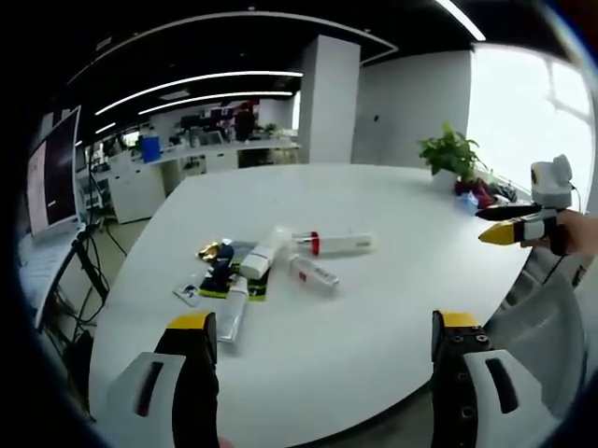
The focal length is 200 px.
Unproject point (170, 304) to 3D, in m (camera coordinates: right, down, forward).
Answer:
(-0.238, 0.120, 0.235)

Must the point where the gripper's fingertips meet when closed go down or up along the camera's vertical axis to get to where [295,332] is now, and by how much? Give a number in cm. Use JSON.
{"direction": "down", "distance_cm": 8.4}

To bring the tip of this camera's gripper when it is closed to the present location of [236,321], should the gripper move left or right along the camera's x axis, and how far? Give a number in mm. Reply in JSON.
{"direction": "left", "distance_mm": 100}

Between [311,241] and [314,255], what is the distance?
31 millimetres

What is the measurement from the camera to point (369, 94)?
2863 mm

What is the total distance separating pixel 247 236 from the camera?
42.8 cm

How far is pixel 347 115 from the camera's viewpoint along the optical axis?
2580 mm

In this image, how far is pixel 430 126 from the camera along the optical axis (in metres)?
2.110

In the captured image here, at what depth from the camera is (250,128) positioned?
138.81 inches

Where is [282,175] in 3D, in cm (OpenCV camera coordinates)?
(-17.1, -25.7, 90.6)

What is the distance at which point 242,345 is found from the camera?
0.675 feet

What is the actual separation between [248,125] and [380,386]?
434.9 centimetres

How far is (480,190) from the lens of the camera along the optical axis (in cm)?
74.8

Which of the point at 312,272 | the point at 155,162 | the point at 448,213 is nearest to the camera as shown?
the point at 312,272

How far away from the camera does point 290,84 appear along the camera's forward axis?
14.928 feet

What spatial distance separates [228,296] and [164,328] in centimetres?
12.2

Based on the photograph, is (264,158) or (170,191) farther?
(264,158)

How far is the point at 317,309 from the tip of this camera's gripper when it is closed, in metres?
0.161

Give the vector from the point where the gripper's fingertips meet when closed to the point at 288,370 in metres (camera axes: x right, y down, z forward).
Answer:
(-0.033, 0.112, 0.061)

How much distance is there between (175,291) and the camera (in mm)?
262

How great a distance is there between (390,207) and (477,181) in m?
0.649

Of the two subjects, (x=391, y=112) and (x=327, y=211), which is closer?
(x=327, y=211)

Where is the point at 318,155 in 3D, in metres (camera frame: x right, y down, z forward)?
(-0.007, -1.093, 2.761)

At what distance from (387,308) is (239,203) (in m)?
0.527

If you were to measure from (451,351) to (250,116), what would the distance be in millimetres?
4436

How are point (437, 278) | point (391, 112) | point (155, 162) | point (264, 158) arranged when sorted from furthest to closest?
point (264, 158) > point (391, 112) > point (155, 162) > point (437, 278)

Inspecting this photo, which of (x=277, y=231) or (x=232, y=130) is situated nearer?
(x=277, y=231)
